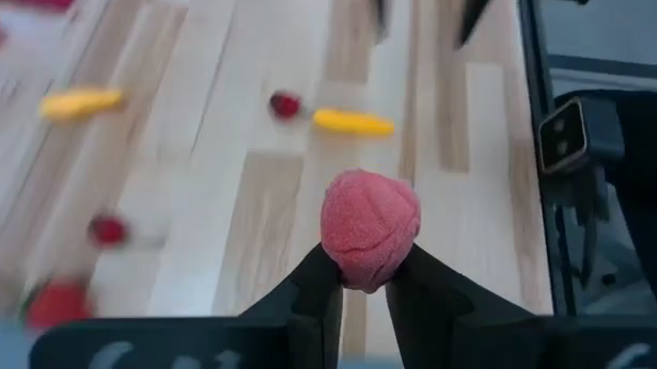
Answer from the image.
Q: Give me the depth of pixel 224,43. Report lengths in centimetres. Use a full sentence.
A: In camera coordinates, pixel 224,43 has a depth of 31.9 cm.
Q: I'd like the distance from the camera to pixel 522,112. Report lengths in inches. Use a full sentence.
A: Measured from the camera, pixel 522,112 is 11.7 in away.
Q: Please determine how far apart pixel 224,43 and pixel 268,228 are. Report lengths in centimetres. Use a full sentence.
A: Going straight from pixel 224,43 to pixel 268,228 covers 18.3 cm.
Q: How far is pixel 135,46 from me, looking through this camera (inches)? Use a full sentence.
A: From the viewpoint of this photo, pixel 135,46 is 12.4 in away.
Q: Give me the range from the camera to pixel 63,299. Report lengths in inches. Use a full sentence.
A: Pixel 63,299 sits 8.4 in from the camera.
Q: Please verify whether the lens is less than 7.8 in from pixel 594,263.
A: nope
